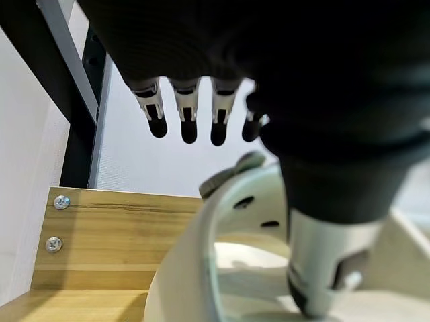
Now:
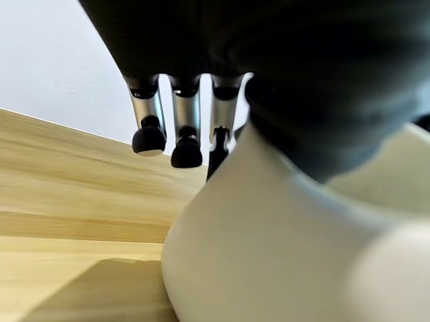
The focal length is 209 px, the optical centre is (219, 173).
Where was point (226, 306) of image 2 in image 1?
out of view
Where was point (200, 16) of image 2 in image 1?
on the gripper
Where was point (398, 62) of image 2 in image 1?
on the gripper
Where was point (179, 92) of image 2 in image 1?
on the gripper
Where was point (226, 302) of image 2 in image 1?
out of view
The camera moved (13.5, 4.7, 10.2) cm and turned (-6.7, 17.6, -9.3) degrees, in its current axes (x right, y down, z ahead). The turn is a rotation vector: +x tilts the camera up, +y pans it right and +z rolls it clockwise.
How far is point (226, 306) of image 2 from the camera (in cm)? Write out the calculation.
Same point in image 1: out of view, so can't triangulate
Depth ≈ 7.3 cm
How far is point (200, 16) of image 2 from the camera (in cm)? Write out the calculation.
Same point in image 1: it moves with the camera, so can't triangulate
Depth ≈ 4.5 cm
